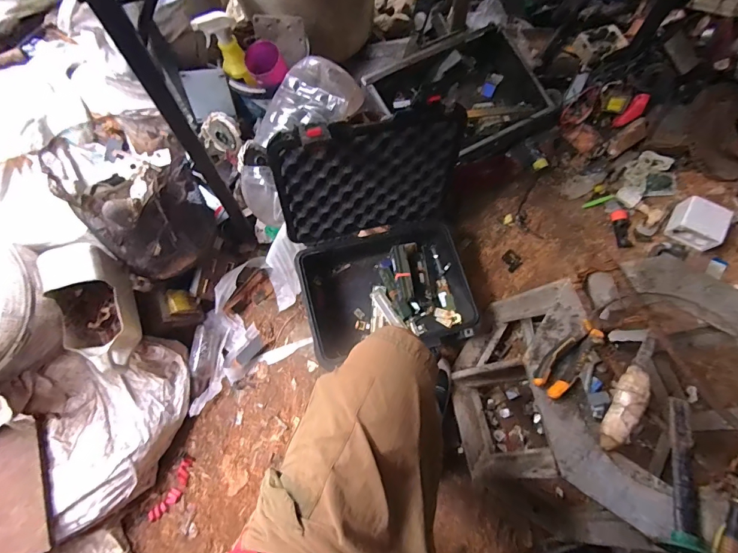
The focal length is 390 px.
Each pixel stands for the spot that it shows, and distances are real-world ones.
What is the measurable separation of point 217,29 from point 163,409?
0.843 m

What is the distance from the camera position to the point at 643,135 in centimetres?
104.7

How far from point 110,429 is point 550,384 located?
0.850 m

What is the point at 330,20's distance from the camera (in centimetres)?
103.4

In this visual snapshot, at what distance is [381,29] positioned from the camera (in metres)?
1.292

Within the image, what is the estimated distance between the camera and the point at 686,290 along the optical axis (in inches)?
24.62

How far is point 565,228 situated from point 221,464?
3.364 ft

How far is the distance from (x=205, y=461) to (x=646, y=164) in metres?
1.334

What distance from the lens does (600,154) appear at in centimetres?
108.6

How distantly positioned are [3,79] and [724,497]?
2.034m

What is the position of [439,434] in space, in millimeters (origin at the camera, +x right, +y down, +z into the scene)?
(93, 208, 515)

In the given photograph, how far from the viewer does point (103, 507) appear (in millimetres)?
773

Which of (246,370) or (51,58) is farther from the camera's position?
(51,58)

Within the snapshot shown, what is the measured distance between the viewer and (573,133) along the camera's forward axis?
1.108 metres

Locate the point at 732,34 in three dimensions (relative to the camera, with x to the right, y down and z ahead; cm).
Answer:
(95.5, -63.7, 103.0)

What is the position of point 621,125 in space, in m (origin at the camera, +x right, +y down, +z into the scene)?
(0.709, -0.423, 1.099)

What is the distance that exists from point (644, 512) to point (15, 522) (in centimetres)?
105.0

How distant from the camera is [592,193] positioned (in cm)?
107.8

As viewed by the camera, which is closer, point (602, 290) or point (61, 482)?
point (602, 290)

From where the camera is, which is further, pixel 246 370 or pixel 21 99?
pixel 21 99

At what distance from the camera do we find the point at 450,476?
0.846 m

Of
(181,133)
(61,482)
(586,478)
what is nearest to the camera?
(586,478)

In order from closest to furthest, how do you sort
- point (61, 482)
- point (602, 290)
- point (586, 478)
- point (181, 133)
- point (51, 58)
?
point (586, 478) → point (602, 290) → point (181, 133) → point (61, 482) → point (51, 58)
